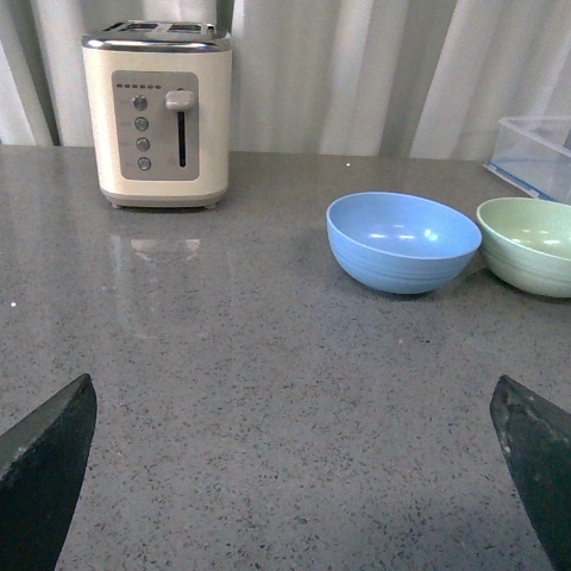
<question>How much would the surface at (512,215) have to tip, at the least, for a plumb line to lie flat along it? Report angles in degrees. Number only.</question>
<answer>31</answer>
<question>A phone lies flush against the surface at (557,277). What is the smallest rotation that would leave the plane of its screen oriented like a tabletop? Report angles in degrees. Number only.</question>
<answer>74</answer>
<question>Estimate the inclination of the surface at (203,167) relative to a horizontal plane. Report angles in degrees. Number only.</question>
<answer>87</answer>
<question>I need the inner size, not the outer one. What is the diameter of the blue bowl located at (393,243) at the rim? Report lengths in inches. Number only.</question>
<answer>5</answer>
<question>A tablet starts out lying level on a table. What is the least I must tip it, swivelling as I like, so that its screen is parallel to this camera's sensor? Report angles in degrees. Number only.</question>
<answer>58</answer>
